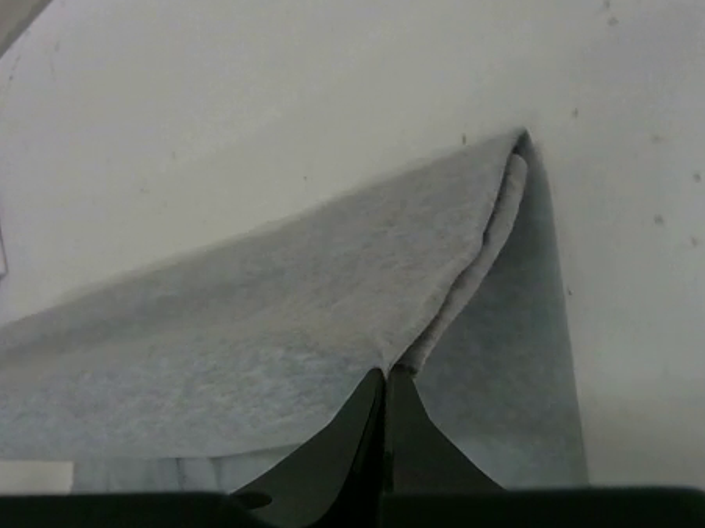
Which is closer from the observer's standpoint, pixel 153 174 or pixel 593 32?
pixel 593 32

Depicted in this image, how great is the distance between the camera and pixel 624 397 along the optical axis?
0.22 meters

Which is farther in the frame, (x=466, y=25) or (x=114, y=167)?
(x=114, y=167)

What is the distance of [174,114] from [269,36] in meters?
0.10

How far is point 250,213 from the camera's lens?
1.228 ft

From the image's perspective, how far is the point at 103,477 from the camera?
1.453ft

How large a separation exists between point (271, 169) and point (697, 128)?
0.750ft

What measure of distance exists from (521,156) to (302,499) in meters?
0.21

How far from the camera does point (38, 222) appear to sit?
0.58 metres

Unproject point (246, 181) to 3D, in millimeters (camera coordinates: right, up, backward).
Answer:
(-62, 48, -378)

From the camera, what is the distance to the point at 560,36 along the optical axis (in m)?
0.25

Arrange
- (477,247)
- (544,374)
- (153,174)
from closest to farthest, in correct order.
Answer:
(477,247) < (544,374) < (153,174)

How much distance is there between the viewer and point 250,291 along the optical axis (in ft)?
1.09

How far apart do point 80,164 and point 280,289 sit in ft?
0.98

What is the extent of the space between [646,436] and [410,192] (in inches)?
5.70

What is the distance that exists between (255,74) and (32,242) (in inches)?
12.95

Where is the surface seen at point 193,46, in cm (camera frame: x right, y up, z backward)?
(-10.3, 14.2, -42.2)

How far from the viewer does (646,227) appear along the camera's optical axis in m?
0.22

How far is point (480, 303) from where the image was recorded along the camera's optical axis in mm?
262

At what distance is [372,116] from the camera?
31.2cm

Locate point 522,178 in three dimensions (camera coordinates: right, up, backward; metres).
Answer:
(0.068, 0.034, -0.241)

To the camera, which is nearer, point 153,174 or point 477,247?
point 477,247

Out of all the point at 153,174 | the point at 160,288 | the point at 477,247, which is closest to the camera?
the point at 477,247
